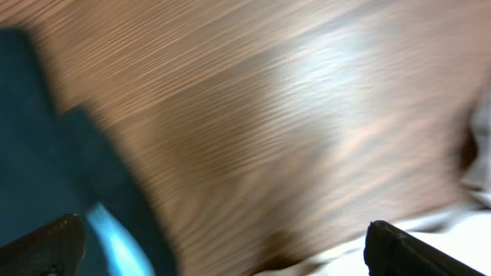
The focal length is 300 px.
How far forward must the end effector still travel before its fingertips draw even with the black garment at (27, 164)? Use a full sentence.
The along-axis distance from the fingertips to the black garment at (27, 164) works out to 16.8 cm.
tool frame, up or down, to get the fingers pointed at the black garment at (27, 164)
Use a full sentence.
For pointing at the black garment at (27, 164), the required vertical shift in the gripper frame is down.
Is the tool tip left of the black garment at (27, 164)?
No.
